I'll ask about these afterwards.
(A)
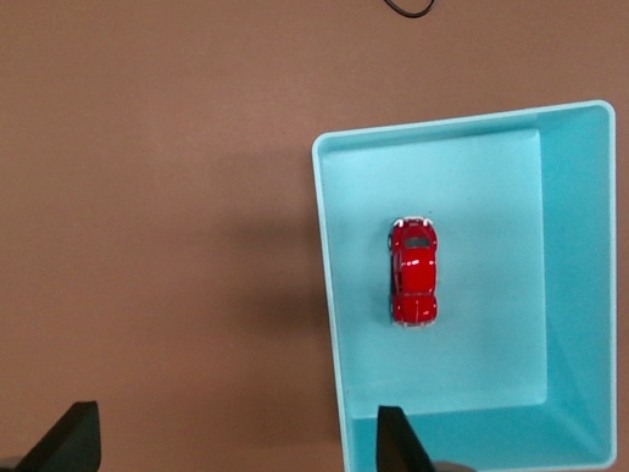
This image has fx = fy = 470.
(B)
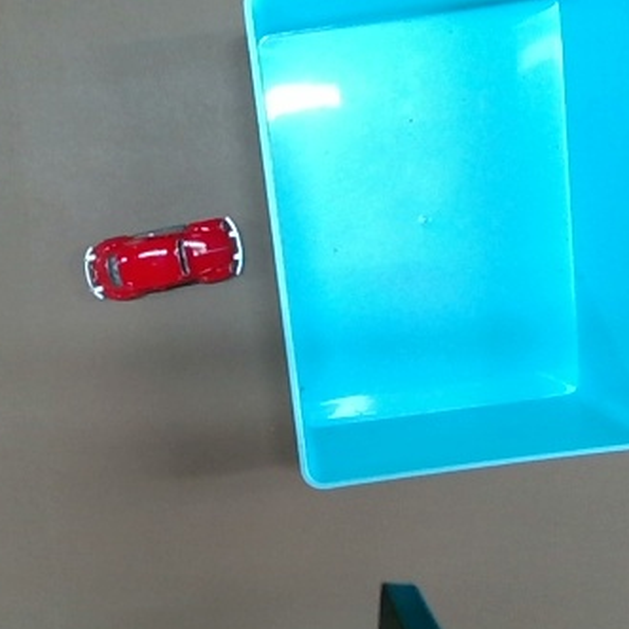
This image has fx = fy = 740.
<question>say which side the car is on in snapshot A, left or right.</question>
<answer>right</answer>
